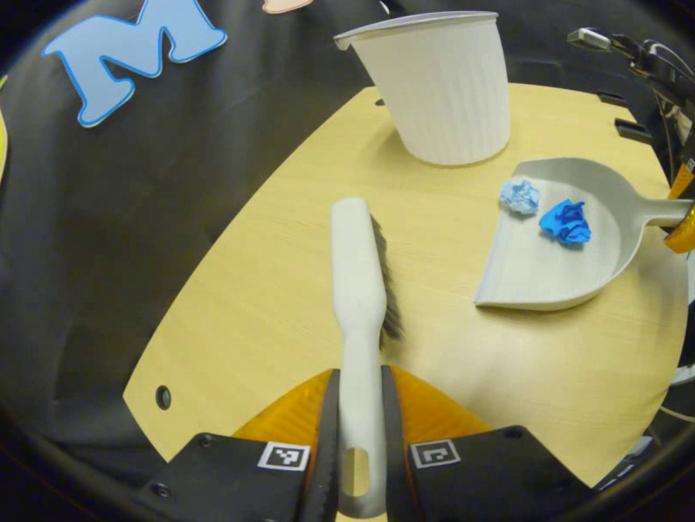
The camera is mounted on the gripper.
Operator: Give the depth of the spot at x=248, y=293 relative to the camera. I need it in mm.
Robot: around 365 mm
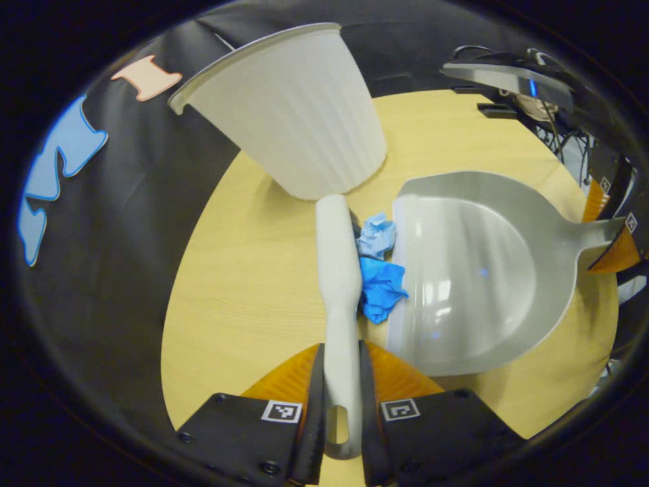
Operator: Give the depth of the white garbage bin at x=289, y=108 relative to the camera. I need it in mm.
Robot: around 146 mm
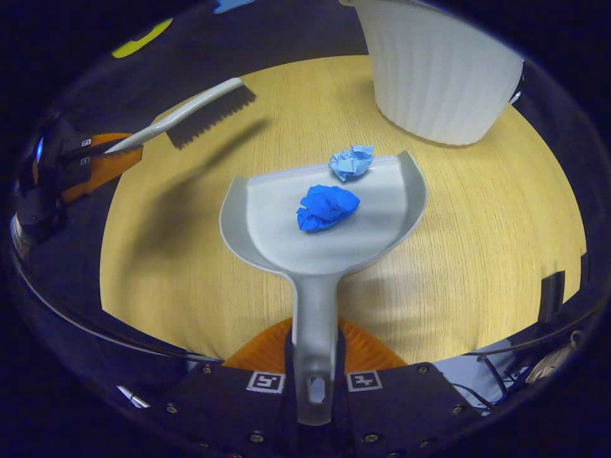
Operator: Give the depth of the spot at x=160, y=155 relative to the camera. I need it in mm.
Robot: around 365 mm
